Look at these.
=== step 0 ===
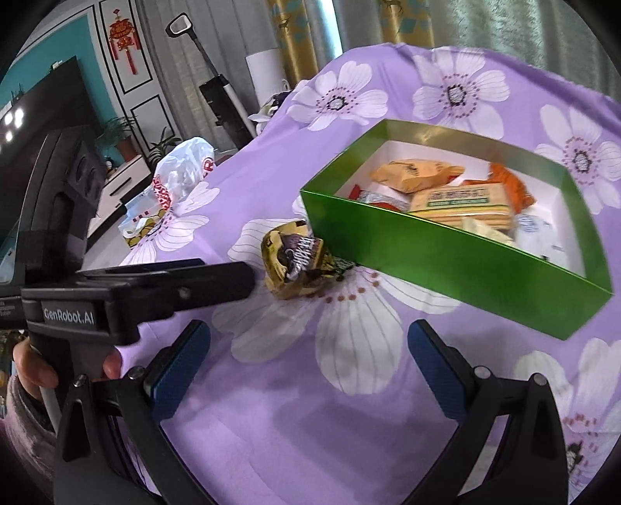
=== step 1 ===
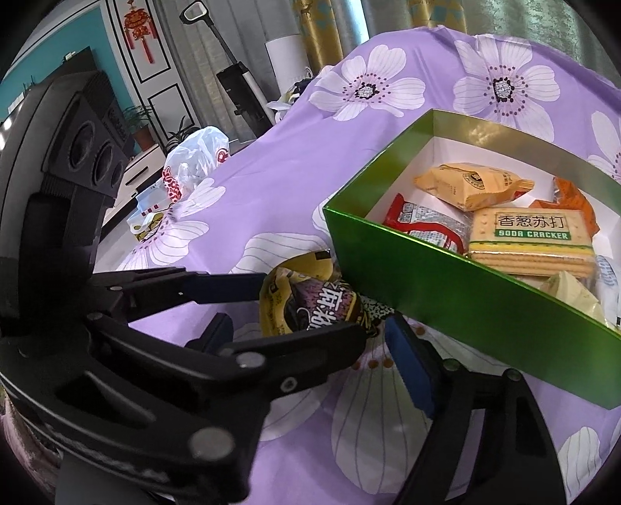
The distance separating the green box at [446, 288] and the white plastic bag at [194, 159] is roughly 709 millimeters.
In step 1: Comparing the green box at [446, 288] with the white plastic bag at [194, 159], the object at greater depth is the white plastic bag.
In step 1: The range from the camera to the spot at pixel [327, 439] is 101 millimeters.
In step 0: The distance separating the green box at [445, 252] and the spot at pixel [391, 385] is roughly 96 millimeters.
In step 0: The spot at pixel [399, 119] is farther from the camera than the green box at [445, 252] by 306 millimeters.
